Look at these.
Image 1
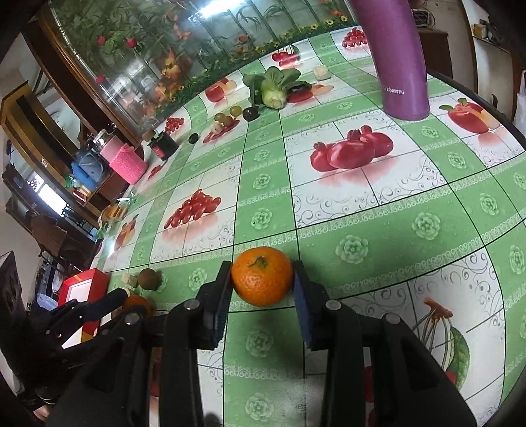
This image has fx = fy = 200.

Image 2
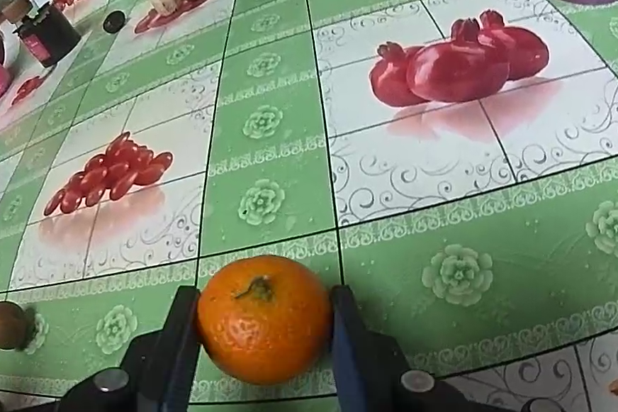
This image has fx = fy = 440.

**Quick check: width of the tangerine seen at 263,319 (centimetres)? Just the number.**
3.3

